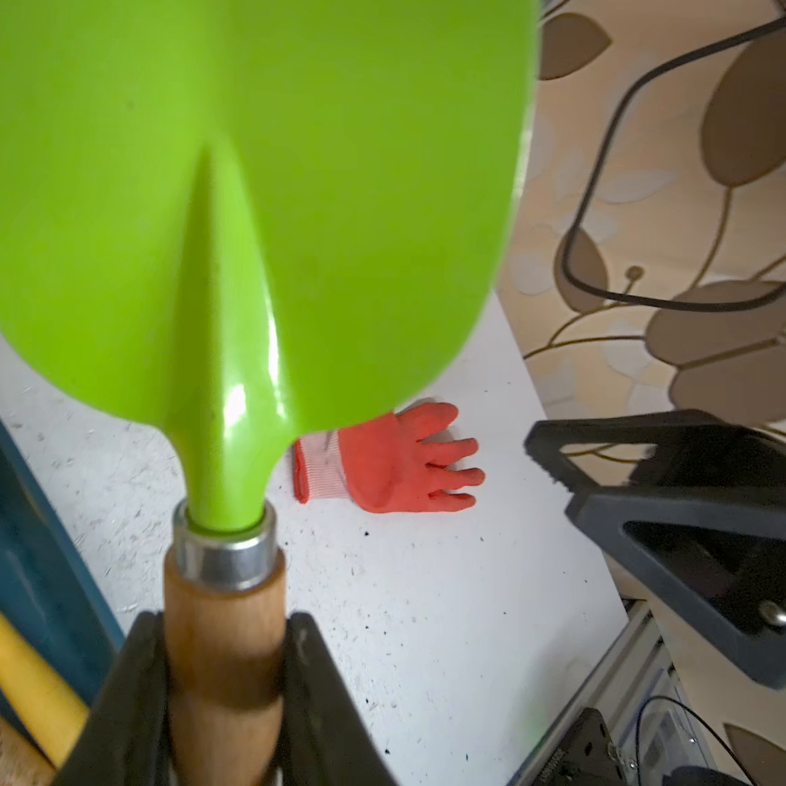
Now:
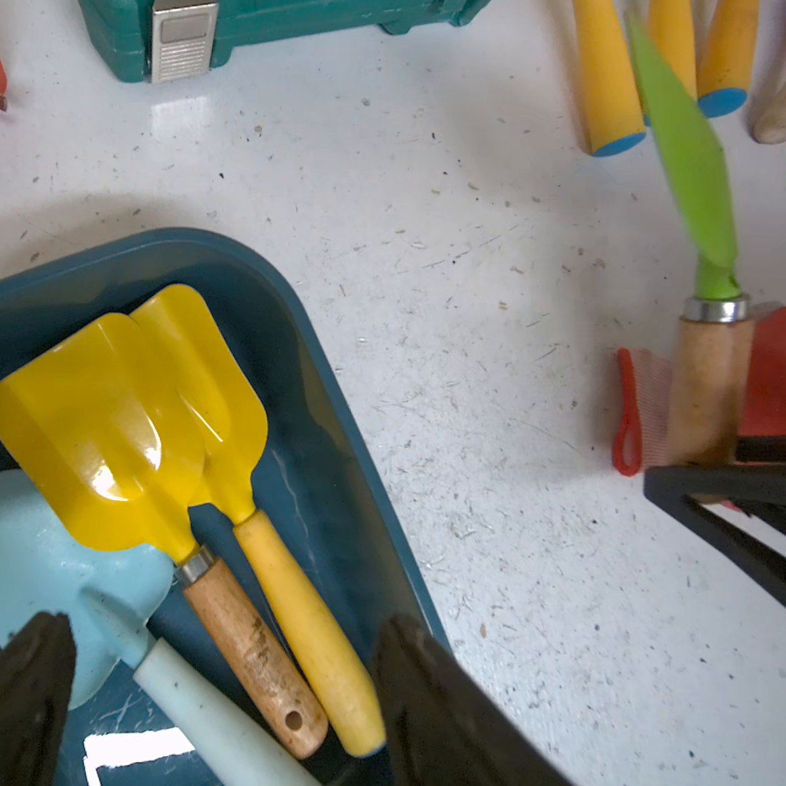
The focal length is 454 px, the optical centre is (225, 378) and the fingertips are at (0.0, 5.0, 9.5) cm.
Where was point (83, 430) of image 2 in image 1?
out of view
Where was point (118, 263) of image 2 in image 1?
out of view
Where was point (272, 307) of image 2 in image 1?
out of view
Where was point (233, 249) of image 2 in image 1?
out of view
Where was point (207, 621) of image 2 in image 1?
out of view
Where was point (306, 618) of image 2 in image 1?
[42, 699]
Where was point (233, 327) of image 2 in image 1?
out of view
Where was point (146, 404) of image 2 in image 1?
out of view
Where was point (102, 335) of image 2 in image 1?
out of view
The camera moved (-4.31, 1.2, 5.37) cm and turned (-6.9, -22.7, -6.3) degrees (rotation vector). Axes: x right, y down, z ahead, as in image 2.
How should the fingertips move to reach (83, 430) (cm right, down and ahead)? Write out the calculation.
In image 1: out of view, so can't triangulate
Depth by eye ≈ 18.4 cm
Right of the camera = (x − centre x) × depth ÷ focal length = (83 − 225) × 18.4 ÷ 454 = -5.8 cm
Down from the camera = (y − centre y) × depth ÷ focal length = (430 − 378) × 18.4 ÷ 454 = 2.1 cm
From the fingertips = (right, down, depth) − fingertips = (-5.8, 2.1, 18.4) − (0.0, 5.0, 9.5) = (-5.8, -2.9, 8.9) cm
Is that point where the fingertips would close? no
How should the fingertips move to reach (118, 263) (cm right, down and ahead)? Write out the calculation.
In image 1: out of view, so can't triangulate
Depth by eye ≈ 17.7 cm
Right of the camera ≈ -4.2 cm
Down from the camera ≈ -4.2 cm
From the fingertips = (right, down, depth) − fingertips = (-4.2, -4.2, 17.7) − (0.0, 5.0, 9.5) = (-4.2, -9.2, 8.2) cm
Is that point where the fingertips would close? no
